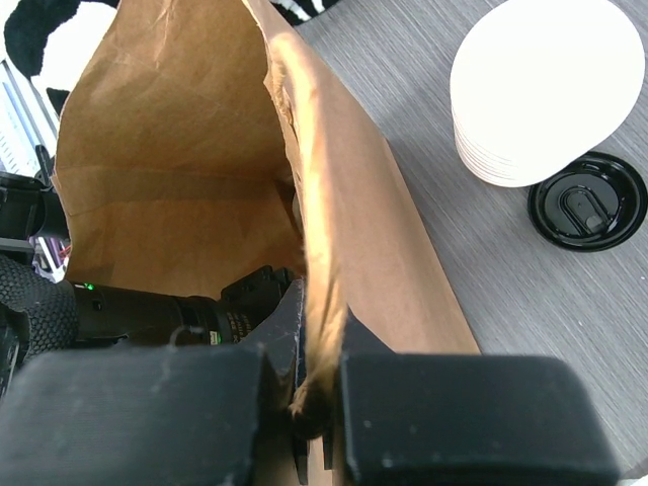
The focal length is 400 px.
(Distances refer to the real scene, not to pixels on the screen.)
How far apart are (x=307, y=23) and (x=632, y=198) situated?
0.381 metres

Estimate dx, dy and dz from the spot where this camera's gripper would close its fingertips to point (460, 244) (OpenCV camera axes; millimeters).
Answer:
(138, -16, 248)

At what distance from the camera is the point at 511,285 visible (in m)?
0.380

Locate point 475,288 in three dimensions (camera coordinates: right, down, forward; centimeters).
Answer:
(14.8, 4.5, 39.1)

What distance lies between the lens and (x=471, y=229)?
1.294ft

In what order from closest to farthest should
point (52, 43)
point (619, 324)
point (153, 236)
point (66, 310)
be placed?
point (66, 310) < point (153, 236) < point (619, 324) < point (52, 43)

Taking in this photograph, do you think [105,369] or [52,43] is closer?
[105,369]

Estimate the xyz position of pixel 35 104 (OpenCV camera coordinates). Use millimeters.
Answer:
(-452, -215, 612)

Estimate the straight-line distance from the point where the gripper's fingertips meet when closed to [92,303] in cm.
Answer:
10.1

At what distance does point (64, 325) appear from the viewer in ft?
0.519

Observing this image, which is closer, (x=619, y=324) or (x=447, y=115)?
(x=619, y=324)

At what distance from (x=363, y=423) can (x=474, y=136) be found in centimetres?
21.0

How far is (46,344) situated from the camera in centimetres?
15.3

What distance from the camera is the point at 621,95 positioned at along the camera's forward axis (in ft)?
0.617

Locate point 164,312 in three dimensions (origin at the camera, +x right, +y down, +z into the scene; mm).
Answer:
(-79, 34, 193)

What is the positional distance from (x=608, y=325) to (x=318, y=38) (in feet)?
1.378

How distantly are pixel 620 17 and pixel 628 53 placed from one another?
0.018m

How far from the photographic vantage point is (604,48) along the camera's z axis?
190 mm

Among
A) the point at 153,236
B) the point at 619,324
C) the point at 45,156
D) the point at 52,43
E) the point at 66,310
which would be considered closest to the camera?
the point at 66,310

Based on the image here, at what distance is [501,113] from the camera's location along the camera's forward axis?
0.207 metres

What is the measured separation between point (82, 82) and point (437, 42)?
0.347 m

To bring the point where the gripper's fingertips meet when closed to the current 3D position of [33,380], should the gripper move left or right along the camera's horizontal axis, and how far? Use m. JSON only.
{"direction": "left", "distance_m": 0.022}

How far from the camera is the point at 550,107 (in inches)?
7.81

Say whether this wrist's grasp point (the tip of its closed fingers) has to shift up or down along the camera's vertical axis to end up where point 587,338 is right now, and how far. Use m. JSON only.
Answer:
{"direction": "down", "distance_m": 0.069}

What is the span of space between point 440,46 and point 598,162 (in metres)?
0.192

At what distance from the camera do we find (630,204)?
0.340m

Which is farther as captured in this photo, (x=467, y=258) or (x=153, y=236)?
(x=467, y=258)
